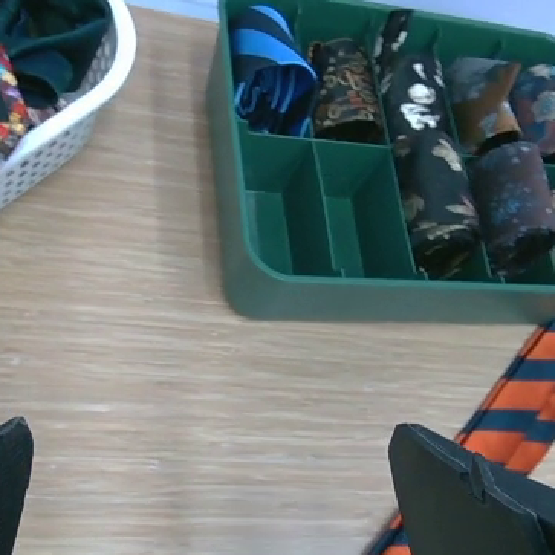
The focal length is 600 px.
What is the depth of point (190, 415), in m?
0.396
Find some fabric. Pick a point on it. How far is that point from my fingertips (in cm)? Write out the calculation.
Where the fingertips would meet: pixel (215, 441), depth ≈ 14.9 cm
Fabric: pixel (274, 77), depth ≈ 42.5 cm
Ahead = object depth − fingertip depth = 42.5 − 14.9 = 27.6 cm
Right of the fingertips ≈ 3.6 cm
Down from the fingertips ≈ -22.4 cm
Total distance = √(ahead² + right² + down²) = √(27.6² + 3.6² + (-22.4)²) = 35.7 cm
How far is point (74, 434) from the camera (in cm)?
37.3
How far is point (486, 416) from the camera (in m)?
0.451
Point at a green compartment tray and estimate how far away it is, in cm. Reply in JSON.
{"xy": [311, 214], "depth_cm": 41.7}
